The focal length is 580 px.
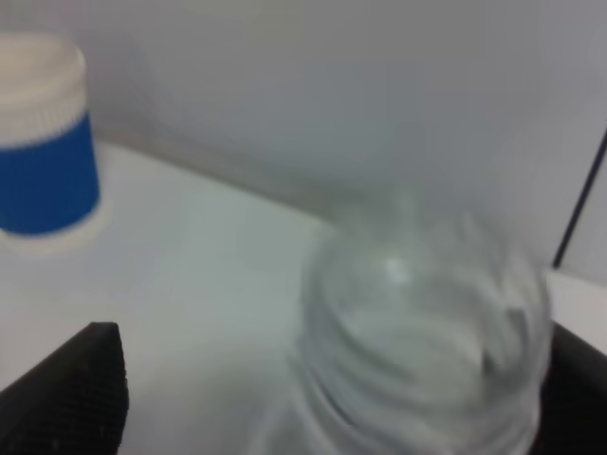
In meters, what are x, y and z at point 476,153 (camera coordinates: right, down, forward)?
(0.089, -0.039, 0.304)

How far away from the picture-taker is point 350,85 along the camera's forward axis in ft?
1.029

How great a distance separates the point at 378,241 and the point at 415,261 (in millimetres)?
24

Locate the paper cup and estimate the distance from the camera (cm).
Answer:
[43,137], 28.5 cm

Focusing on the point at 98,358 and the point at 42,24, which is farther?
the point at 42,24

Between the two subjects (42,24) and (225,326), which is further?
(42,24)

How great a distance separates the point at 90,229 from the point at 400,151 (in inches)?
7.14

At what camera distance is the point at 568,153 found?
0.930 feet

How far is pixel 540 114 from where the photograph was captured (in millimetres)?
277

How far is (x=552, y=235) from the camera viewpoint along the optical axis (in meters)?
0.315

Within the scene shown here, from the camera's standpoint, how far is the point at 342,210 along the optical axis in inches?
14.16

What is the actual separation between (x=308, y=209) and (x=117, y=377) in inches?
10.93

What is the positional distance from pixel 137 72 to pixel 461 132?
0.211 meters

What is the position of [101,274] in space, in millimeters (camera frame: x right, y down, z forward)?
(-107, 24, 306)

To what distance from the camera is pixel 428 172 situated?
0.324 meters

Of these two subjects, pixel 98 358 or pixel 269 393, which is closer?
pixel 98 358

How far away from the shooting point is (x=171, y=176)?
1.235ft

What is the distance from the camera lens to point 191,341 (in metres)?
0.275
